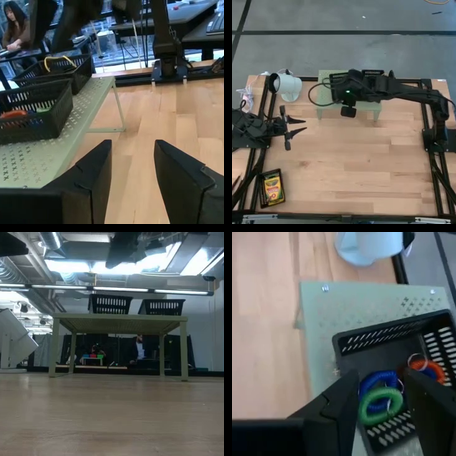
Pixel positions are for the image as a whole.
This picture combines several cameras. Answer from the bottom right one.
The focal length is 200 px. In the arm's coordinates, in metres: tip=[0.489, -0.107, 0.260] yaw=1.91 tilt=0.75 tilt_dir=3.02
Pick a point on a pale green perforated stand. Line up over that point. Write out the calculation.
Pale green perforated stand: at (323, 338)
Going straight down, the gripper lands at: (311, 395)
Gap right in the picture ≈ -0.013 m (measured parallel to the ground, though from here the point appears right of the landing spot)
Gap up in the picture ≈ 0.057 m
Picture right, in the arm's axes = (cos(yaw), sin(yaw)) = (cos(1.91), sin(1.91)) = (-0.333, 0.943)
Picture up, in the arm's axes = (-sin(yaw), cos(yaw)) = (-0.943, -0.333)
Move = gap right · picture right + gap up · picture up = -0.013 · (-0.333, 0.943) + 0.057 · (-0.943, -0.333) = (-0.049, -0.031) m
Goal = tip + move = (0.489, -0.107) + (-0.049, -0.031) = (0.440, -0.138) m
Distance to move = √((-0.049)² + (-0.031)²) = 0.058 m
Lined up already (within 0.02 m)? 0.058 ≥ 0.02, so no
